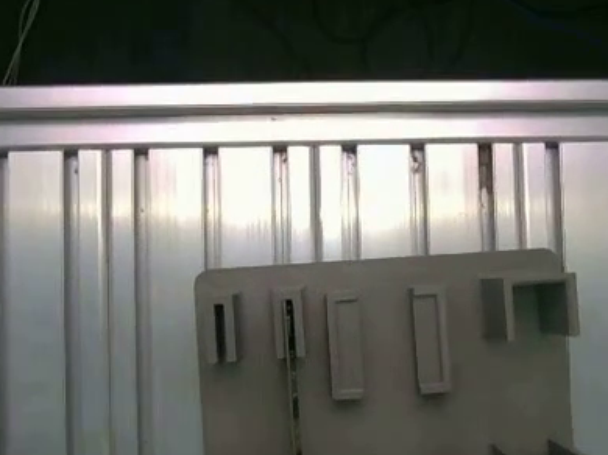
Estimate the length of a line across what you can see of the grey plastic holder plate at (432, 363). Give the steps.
Actual size ≈ 20.5 cm
Edges: (207, 454), (571, 430)
Size in the image = √((571 − 207)² + (454 − 430)²) = 365 px
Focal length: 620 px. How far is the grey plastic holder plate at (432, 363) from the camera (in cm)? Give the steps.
Depth = focal length × actual size / size in the image = 620 × 20.5 / 365 = 34.8 cm
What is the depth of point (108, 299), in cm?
35.2
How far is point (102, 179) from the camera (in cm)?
35.4
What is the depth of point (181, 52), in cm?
117.0
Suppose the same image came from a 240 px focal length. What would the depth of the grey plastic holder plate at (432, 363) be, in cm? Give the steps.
Depth = focal length × actual size / size in the image = 240 × 20.5 / 365 = 13.5 cm
